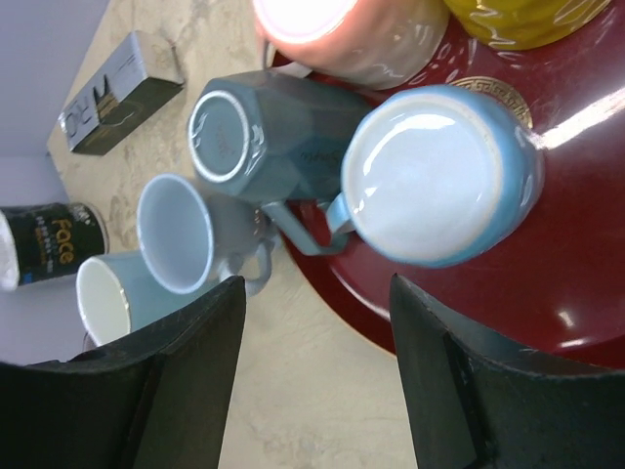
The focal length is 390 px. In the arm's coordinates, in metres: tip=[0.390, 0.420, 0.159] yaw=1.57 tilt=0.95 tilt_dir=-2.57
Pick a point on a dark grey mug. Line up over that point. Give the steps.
Dark grey mug: at (271, 132)
Spot straight below the gripper: (442, 247)
Error right in the image ≈ -0.047 m
Error up in the image ≈ 0.066 m
Image right, in the arm's axes = (cos(yaw), sin(yaw)) = (cos(1.57), sin(1.57)) = (0.001, 1.000)
Image up, in the arm's axes = (-sin(yaw), cos(yaw)) = (-1.000, 0.001)
Move = error right × image right + error up × image up = -0.047 × (0.001, 1.000) + 0.066 × (-1.000, 0.001) = (-0.066, -0.047) m
Target = tip + move = (0.390, 0.420) + (-0.066, -0.047) = (0.324, 0.373) m
Length of the move = √((-0.066)² + (-0.047)²) = 0.081 m
Lined up to begin with (within 0.02 m)? 0.081 ≥ 0.02, so no
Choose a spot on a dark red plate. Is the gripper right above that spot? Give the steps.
Dark red plate: at (548, 287)
Spot straight below the gripper: (442, 247)
Error right in the image ≈ 0.064 m
Error up in the image ≈ -0.019 m
Image right, in the arm's axes = (cos(yaw), sin(yaw)) = (cos(1.57), sin(1.57)) = (0.001, 1.000)
Image up, in the arm's axes = (-sin(yaw), cos(yaw)) = (-1.000, 0.001)
Move = error right × image right + error up × image up = 0.064 × (0.001, 1.000) + (-0.019) × (-1.000, 0.001) = (0.019, 0.064) m
Target = tip + move = (0.390, 0.420) + (0.019, 0.064) = (0.409, 0.484) m
Length of the move = √(0.019² + 0.064²) = 0.067 m
Lined up (within 0.02 m)? 0.067 ≥ 0.02, so no
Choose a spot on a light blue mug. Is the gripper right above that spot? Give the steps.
Light blue mug: at (122, 298)
Spot straight below the gripper: (442, 247)
Error right in the image ≈ -0.201 m
Error up in the image ≈ -0.042 m
Image right, in the arm's axes = (cos(yaw), sin(yaw)) = (cos(1.57), sin(1.57)) = (0.001, 1.000)
Image up, in the arm's axes = (-sin(yaw), cos(yaw)) = (-1.000, 0.001)
Move = error right × image right + error up × image up = -0.201 × (0.001, 1.000) + (-0.042) × (-1.000, 0.001) = (0.042, -0.201) m
Target = tip + move = (0.390, 0.420) + (0.042, -0.201) = (0.432, 0.219) m
Length of the move = √(0.042² + (-0.201)²) = 0.205 m
Lined up (within 0.02 m)? 0.205 ≥ 0.02, so no
